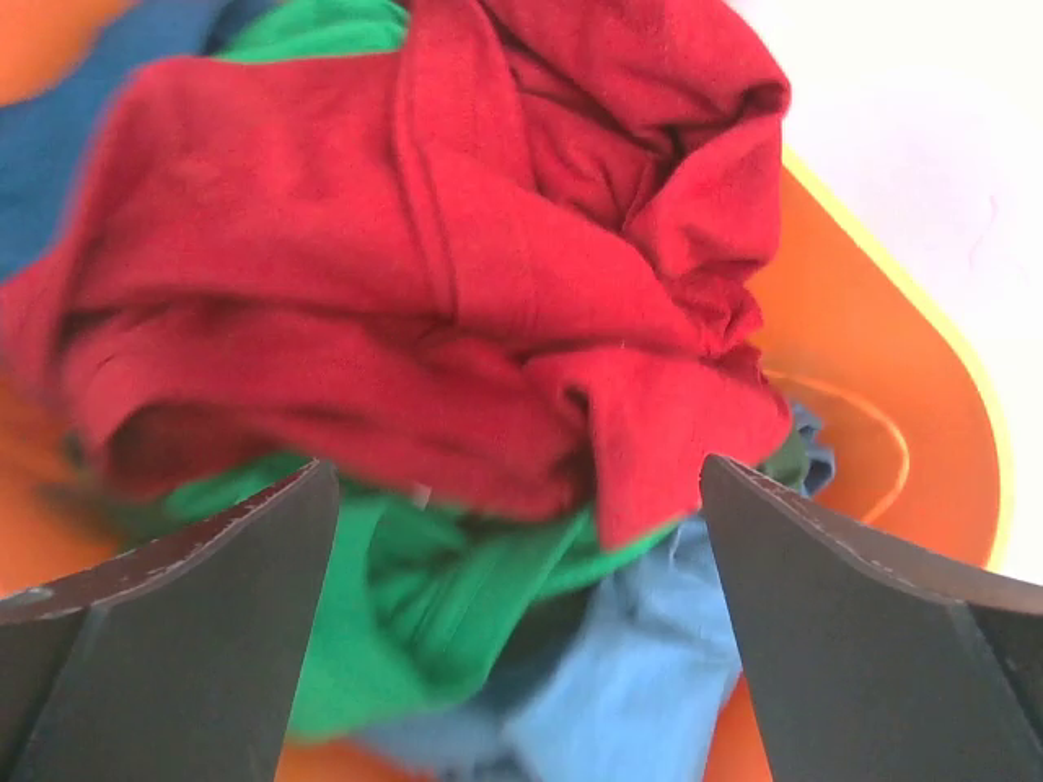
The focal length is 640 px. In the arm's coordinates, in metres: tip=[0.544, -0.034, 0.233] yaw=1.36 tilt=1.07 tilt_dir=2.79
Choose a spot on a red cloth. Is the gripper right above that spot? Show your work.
Red cloth: at (447, 264)
Spot straight below the gripper: (484, 478)
Error right in the image ≈ -0.013 m
Error up in the image ≈ 0.065 m
Image right, in the arm's axes = (cos(yaw), sin(yaw)) = (cos(1.36), sin(1.36)) = (0.209, 0.978)
Image up, in the arm's axes = (-sin(yaw), cos(yaw)) = (-0.978, 0.209)
Move = error right × image right + error up × image up = -0.013 × (0.209, 0.978) + 0.065 × (-0.978, 0.209) = (-0.066, 0.001) m
Goal = tip + move = (0.544, -0.034) + (-0.066, 0.001) = (0.478, -0.033) m
Length of the move = √((-0.066)² + 0.001²) = 0.066 m
Lined up (within 0.02 m)? 0.066 ≥ 0.02, so no
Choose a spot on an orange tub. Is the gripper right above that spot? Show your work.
Orange tub: at (856, 342)
Spot straight below the gripper: (484, 478)
Error right in the image ≈ 0.166 m
Error up in the image ≈ 0.060 m
Image right, in the arm's axes = (cos(yaw), sin(yaw)) = (cos(1.36), sin(1.36)) = (0.209, 0.978)
Image up, in the arm's axes = (-sin(yaw), cos(yaw)) = (-0.978, 0.209)
Move = error right × image right + error up × image up = 0.166 × (0.209, 0.978) + 0.060 × (-0.978, 0.209) = (-0.024, 0.175) m
Goal = tip + move = (0.544, -0.034) + (-0.024, 0.175) = (0.520, 0.141) m
Length of the move = √((-0.024)² + 0.175²) = 0.177 m
Lined up (within 0.02 m)? 0.177 ≥ 0.02, so no
